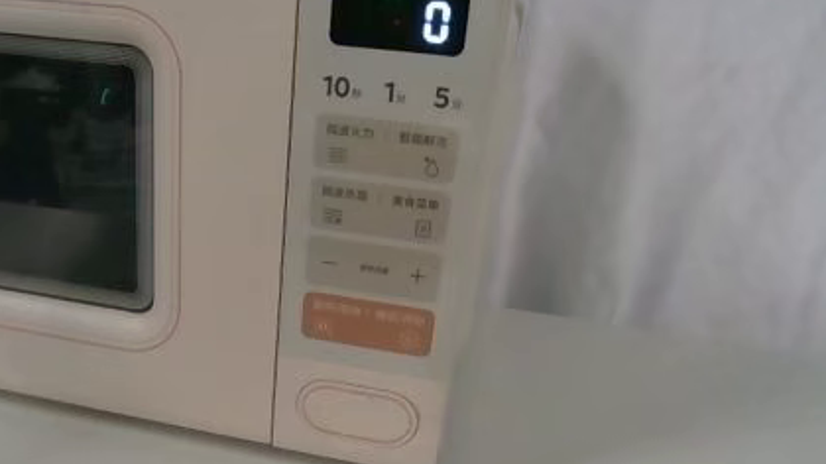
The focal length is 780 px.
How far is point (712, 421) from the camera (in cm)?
46.2
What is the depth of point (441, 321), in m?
0.34
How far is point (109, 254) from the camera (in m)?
0.37
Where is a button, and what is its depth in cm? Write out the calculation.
Pixel: (343, 409)
Endpoints: (297, 401), (417, 422)
Span in pixels = √((417 - 297)² + (422 - 401)²) = 122 px
Physical span ≈ 5.7 cm
Distance from the camera = focal length × physical span / span in pixels = 780 × 5.7 / 122 = 36.4 cm
